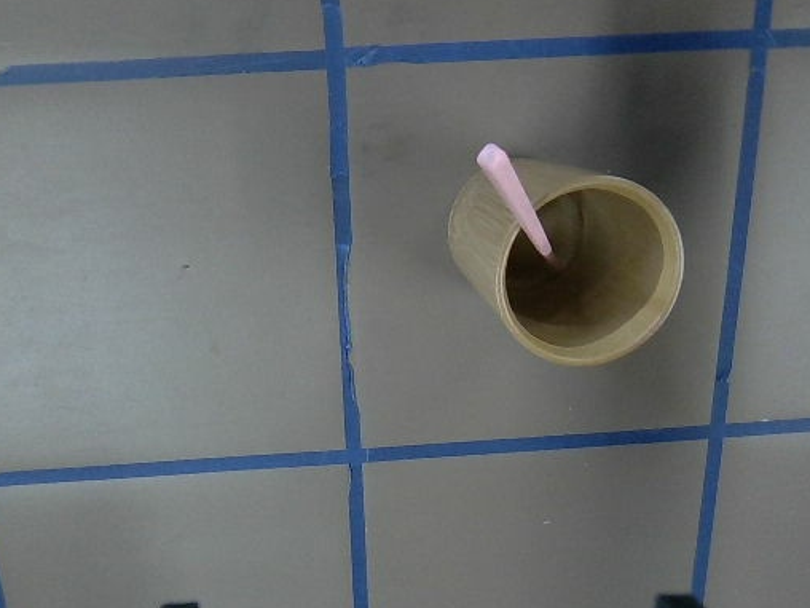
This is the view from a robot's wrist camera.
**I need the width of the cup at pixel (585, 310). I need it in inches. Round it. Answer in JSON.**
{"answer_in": 3}

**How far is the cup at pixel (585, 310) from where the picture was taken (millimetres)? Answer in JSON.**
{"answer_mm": 370}

